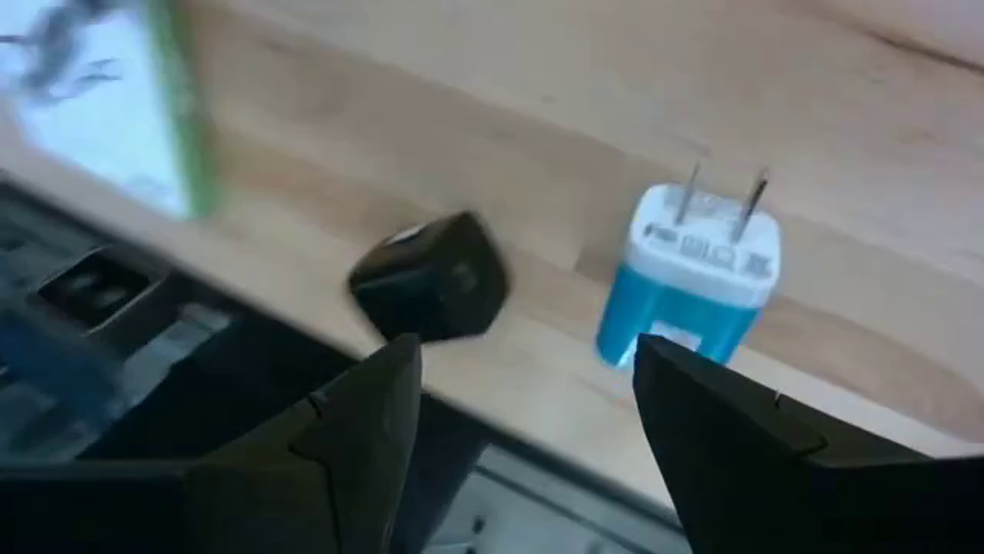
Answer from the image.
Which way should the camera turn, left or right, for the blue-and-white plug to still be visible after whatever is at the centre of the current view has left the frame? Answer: Right.
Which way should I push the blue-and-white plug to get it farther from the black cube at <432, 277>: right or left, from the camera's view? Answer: Right.
